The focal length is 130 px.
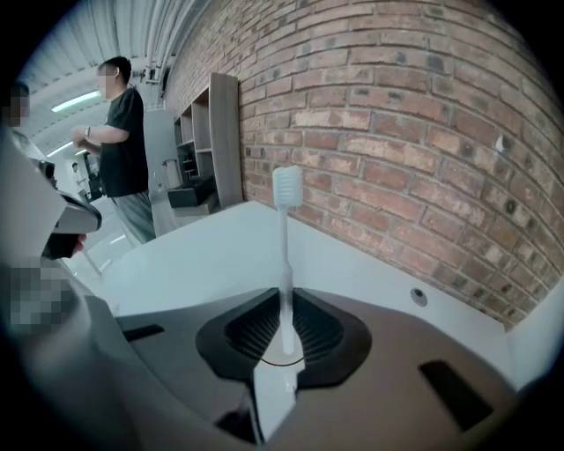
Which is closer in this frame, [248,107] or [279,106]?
[279,106]

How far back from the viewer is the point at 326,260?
34.7 centimetres

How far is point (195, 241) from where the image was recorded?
1.255 feet

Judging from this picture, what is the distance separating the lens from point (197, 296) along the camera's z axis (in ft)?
0.792

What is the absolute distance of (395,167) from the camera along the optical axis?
0.238 metres

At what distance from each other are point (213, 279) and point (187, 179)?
1139 millimetres

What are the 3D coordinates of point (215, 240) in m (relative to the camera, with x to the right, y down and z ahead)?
(-0.220, 0.047, 0.397)

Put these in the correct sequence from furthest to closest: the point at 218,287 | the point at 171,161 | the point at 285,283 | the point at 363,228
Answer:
the point at 171,161 → the point at 363,228 → the point at 218,287 → the point at 285,283

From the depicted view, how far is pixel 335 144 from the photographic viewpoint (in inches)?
12.13

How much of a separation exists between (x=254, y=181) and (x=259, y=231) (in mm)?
278

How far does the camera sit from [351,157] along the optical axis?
0.974 ft

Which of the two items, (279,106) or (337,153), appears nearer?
(337,153)

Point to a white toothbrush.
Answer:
(285, 256)

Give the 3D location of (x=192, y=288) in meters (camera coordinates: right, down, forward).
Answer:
(-0.212, 0.145, 0.255)

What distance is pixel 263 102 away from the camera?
0.385 metres

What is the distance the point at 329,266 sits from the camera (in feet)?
1.081

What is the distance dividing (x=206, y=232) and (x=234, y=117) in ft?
1.648

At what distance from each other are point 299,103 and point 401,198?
15.04 inches
